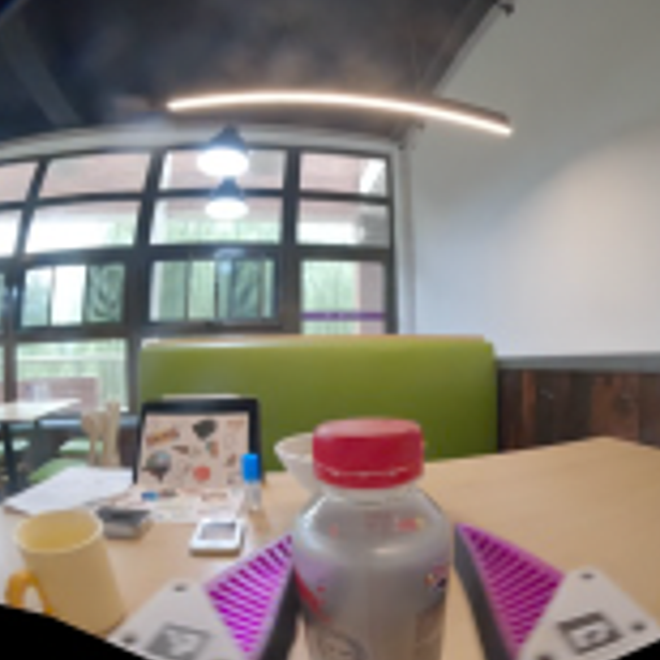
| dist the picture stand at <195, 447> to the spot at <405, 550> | 608 millimetres |
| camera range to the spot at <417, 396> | 1299 millimetres |
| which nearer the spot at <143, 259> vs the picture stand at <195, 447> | the picture stand at <195, 447> |
